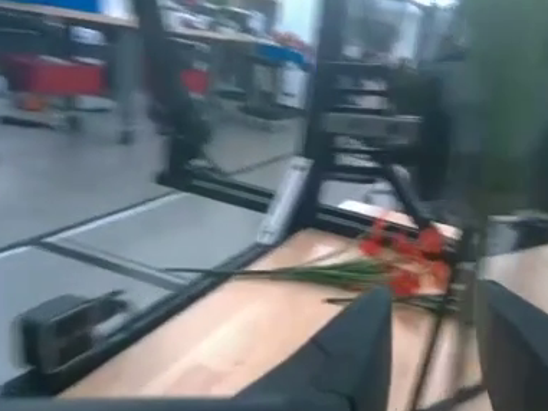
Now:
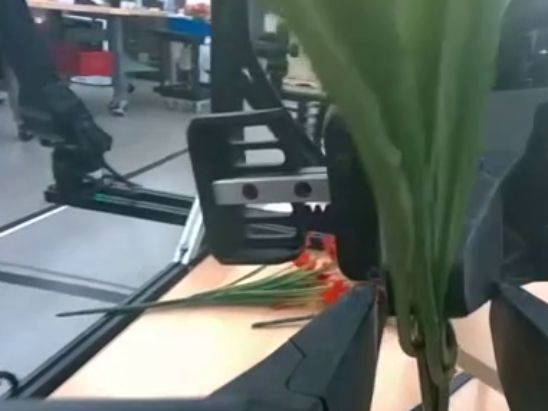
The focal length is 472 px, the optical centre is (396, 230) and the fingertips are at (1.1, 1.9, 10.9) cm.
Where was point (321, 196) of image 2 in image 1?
[408, 134]
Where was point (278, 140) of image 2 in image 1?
[385, 90]
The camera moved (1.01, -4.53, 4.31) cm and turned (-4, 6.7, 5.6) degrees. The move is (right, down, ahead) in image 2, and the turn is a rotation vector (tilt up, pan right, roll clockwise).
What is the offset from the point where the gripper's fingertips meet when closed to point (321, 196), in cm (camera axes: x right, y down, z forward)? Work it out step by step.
Same point in image 1: (408, 134)
Lens distortion: small
Without the rotation = (408, 134) rotated by (4, -6.7, -5.6) degrees = (341, 101)
Disparity in y = 101 − 196 = -95 px
Pixels from centre = 101 − 230 = -129 px
Depth = (focal length × move down − pixels from centre × move ahead) / disparity = (472 × (-4.53) − (-129) × 4.31) / (-95) = (-2138.16 − (-555.99)) / (-95) = -1582.17 / (-95) = 16.7 cm
Right of the camera = (x − centre x) × depth / focal length = (321 − 396) × 16.7 / 472 = -2.7 cm
Down from the camera = (y − centre y) × depth / focal length = (196 − 230) × 16.7 / 472 = -1.2 cm
From the fingertips = (right, down, depth) − fingertips = (-2.7, -1.2, 16.7) − (1.1, 1.9, 10.9) = (-3.8, -3.1, 5.8) cm
Between the fingers? no
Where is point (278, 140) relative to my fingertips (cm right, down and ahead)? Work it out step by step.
Same point in image 1: (385, 90)
Lens distortion: small
Without the rotation = (385, 90) rotated by (4, -6.7, -5.6) degrees = (313, 56)
Disparity in y = 56 − 140 = -84 px
Pixels from centre = 56 − 230 = -174 px
Depth = (focal length × move down − pixels from centre × move ahead) / disparity = (472 × (-4.53) − (-174) × 4.31) / (-84) = (-2138.16 − (-749.94)) / (-84) = -1388.22 / (-84) = 16.5 cm
Right of the camera = (x − centre x) × depth / focal length = (278 − 396) × 16.5 / 472 = -4.1 cm
Down from the camera = (y − centre y) × depth / focal length = (140 − 230) × 16.5 / 472 = -3.1 cm
From the fingertips = (right, down, depth) − fingertips = (-4.1, -3.1, 16.5) − (1.1, 1.9, 10.9) = (-5.2, -5.0, 5.6) cm
Between the fingers? no
